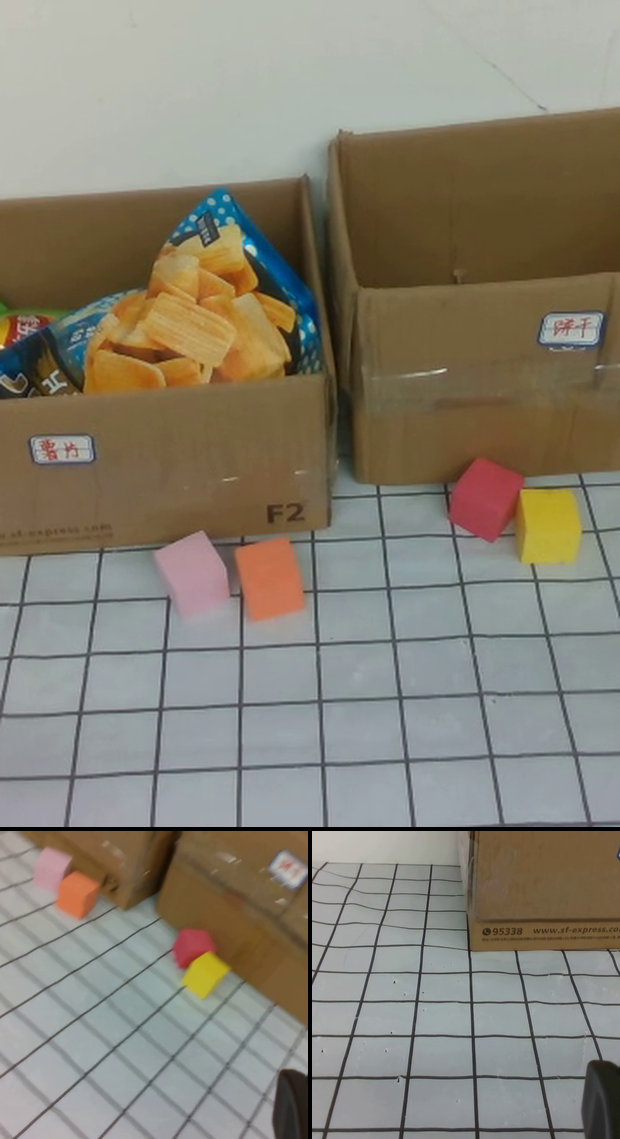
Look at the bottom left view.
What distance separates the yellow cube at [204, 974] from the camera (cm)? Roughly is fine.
43

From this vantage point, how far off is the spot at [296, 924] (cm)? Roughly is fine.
41

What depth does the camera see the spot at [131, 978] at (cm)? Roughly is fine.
44

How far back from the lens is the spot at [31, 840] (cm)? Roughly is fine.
53

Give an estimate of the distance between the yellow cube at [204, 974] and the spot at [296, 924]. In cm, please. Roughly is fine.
11

